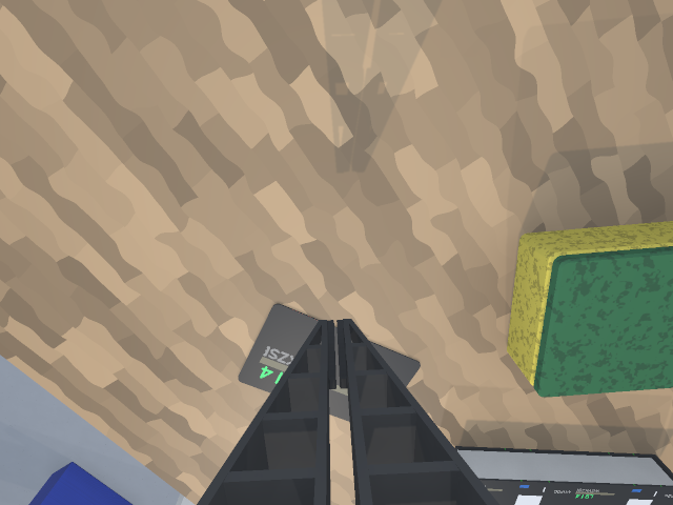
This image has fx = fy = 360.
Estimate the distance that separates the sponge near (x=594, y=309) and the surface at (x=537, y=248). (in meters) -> ~0.031 m
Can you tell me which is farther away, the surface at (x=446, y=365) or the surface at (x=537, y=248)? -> the surface at (x=446, y=365)
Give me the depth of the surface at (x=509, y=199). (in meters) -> ~0.159 m
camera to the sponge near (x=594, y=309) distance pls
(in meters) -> ~0.142 m
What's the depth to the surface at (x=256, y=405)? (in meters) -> ~0.201 m
